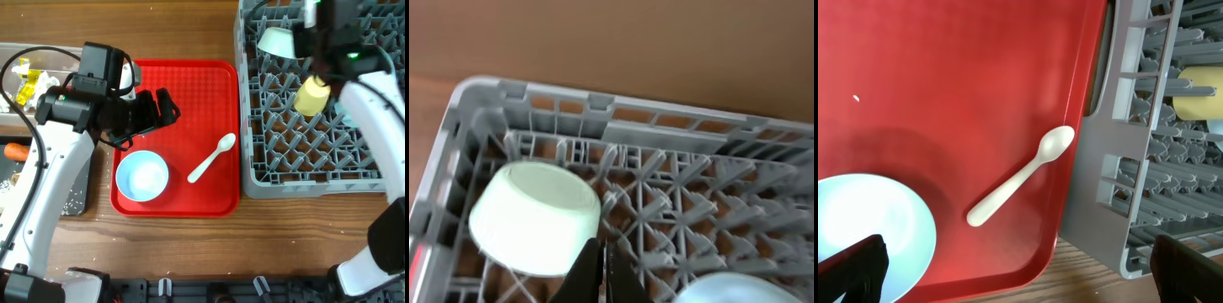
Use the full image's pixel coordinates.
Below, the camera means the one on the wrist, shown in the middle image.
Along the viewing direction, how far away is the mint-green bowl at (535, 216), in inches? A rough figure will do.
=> The depth is 8 inches.
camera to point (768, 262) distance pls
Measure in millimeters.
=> Depth: 323 millimeters.
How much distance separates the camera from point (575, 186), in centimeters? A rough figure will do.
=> 26 centimeters.
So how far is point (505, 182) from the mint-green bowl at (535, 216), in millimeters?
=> Roughly 38 millimeters in a straight line.
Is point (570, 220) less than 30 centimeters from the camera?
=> yes
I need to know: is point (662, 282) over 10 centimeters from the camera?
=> yes
